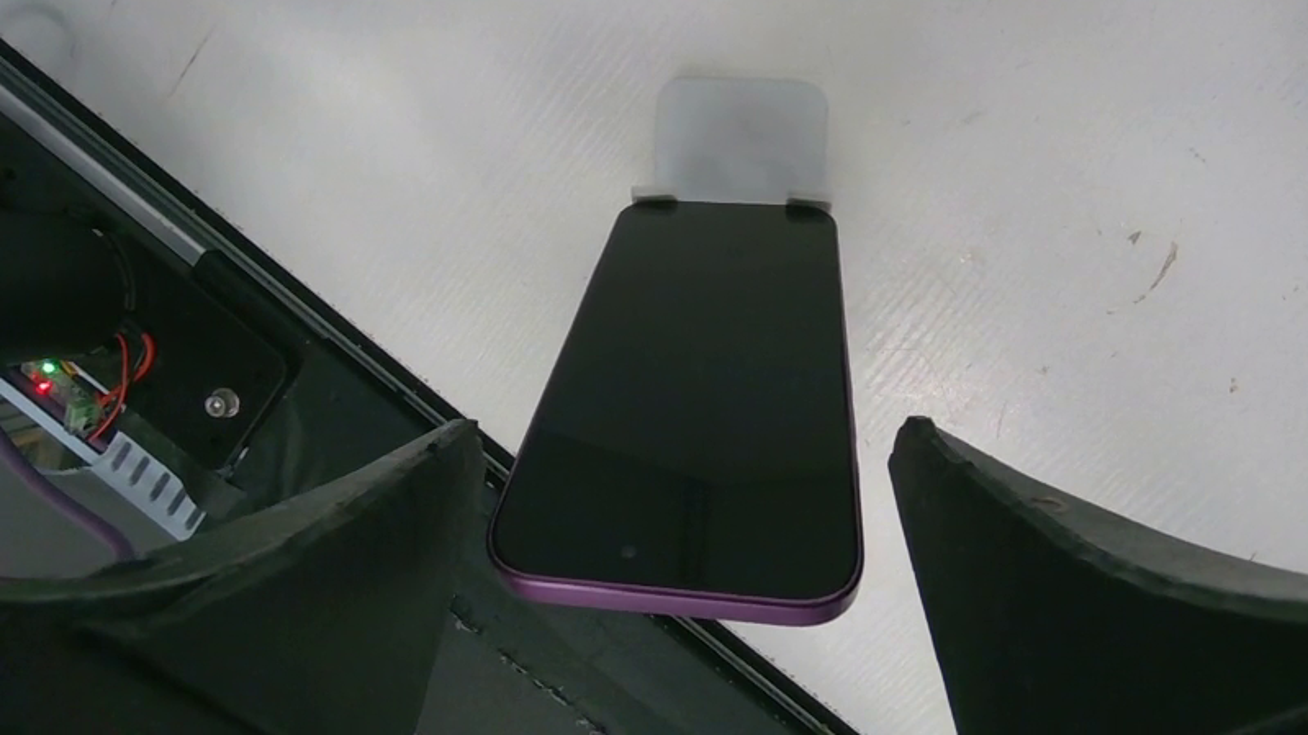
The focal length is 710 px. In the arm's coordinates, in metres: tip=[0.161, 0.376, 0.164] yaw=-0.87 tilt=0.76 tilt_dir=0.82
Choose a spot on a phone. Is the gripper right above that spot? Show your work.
Phone: at (676, 509)
Where the gripper would land: (688, 432)
Offset right in the image ~ 0.000 m
Offset up in the image ~ -0.011 m
Image right, in the arm's axes = (cos(yaw), sin(yaw)) = (cos(-0.87), sin(-0.87)) = (0.645, -0.764)
Image up, in the arm's axes = (-sin(yaw), cos(yaw)) = (0.764, 0.645)
Move = offset right * image right + offset up * image up = 0.000 * (0.645, -0.764) + (-0.011) * (0.764, 0.645) = (-0.008, -0.007) m
New position = tip + move = (0.161, 0.376) + (-0.008, -0.007) = (0.153, 0.369) m
Distance to move = sqrt((-0.008)**2 + (-0.007)**2) = 0.011 m
Lined up (within 0.02 m)? 0.011 < 0.02, so yes
